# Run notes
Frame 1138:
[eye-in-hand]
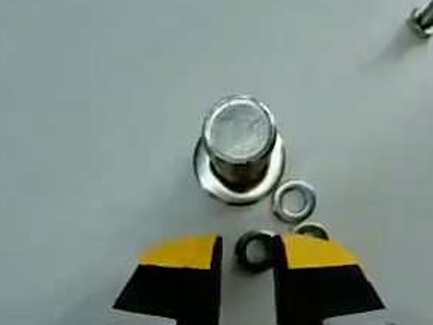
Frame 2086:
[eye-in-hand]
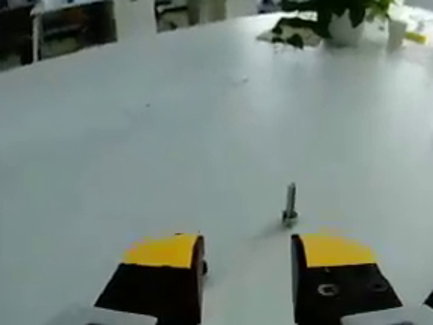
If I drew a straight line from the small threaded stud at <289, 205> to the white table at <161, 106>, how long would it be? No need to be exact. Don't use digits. Three hundred ninety-four millimetres
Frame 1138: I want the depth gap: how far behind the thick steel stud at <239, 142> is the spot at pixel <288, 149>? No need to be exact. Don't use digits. Sixty-five millimetres
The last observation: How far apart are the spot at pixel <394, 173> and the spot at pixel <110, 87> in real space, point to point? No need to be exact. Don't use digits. Six hundred fifty-three millimetres
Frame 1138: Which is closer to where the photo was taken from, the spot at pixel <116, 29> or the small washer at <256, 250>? The small washer at <256, 250>
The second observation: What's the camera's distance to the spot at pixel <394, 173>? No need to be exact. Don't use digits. Four hundred twenty-nine millimetres
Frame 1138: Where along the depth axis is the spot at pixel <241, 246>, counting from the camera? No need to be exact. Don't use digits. One hundred thirty-nine millimetres
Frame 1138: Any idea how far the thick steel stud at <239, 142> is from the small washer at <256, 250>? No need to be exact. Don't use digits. Seventy-five millimetres
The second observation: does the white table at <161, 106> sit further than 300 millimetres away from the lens Yes
